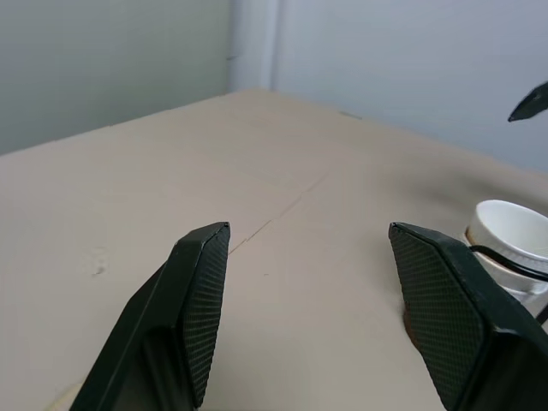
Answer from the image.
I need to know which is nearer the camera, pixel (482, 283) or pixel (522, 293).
pixel (482, 283)
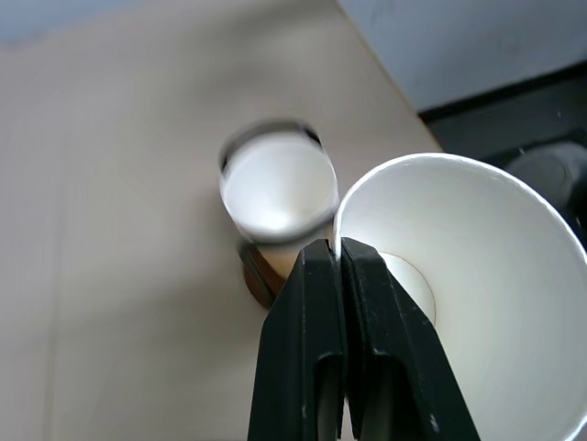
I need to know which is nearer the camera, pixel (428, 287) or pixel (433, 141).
pixel (428, 287)
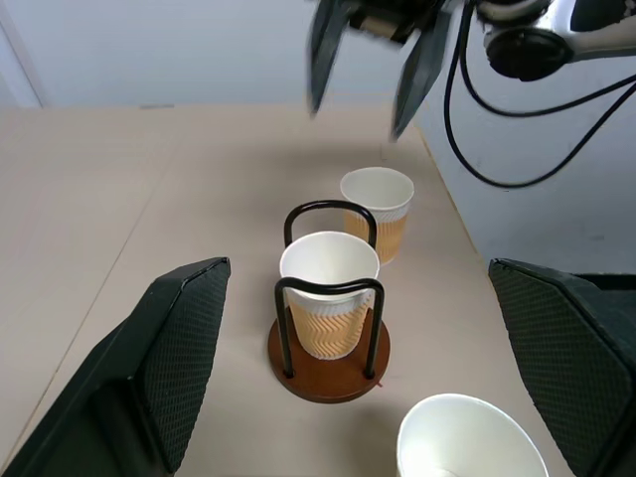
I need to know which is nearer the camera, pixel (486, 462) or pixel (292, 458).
pixel (486, 462)
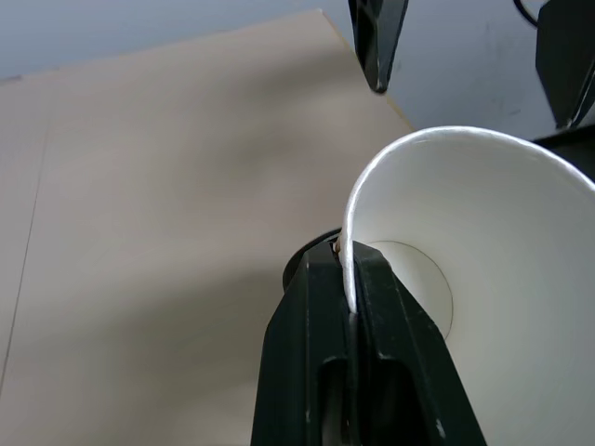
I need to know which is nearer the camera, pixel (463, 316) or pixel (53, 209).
pixel (463, 316)
